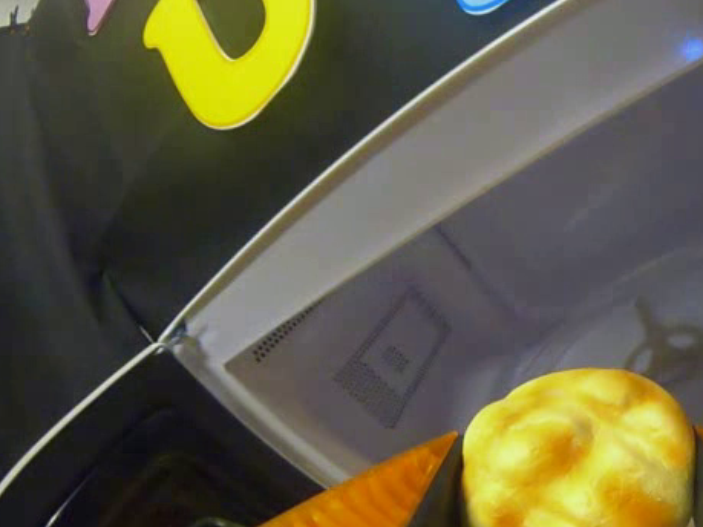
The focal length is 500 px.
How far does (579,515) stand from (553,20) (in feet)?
0.416

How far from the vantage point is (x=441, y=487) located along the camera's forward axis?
0.110 metres

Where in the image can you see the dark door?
[104, 466]

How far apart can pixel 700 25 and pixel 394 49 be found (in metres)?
0.455

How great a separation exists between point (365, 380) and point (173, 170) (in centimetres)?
57.0

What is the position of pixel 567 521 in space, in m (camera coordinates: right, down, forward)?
(0.042, 0.070, 0.095)

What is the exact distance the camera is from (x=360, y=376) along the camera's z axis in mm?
278

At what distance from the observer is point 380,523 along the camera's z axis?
96 mm

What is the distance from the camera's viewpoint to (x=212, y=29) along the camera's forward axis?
601 mm

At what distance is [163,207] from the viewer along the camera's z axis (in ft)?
2.487

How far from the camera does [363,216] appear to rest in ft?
0.435

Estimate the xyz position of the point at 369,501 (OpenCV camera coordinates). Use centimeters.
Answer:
(-0.2, 6.2, 10.5)

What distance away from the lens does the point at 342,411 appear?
0.248m

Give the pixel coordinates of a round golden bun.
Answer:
[578, 477]

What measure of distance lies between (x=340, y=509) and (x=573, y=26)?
130 millimetres

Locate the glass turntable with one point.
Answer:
[702,343]

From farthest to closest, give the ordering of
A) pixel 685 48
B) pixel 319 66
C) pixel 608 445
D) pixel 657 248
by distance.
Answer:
1. pixel 319 66
2. pixel 657 248
3. pixel 608 445
4. pixel 685 48

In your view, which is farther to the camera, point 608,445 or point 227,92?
point 227,92

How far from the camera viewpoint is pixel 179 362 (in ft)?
0.698

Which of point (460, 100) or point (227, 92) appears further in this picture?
point (227, 92)
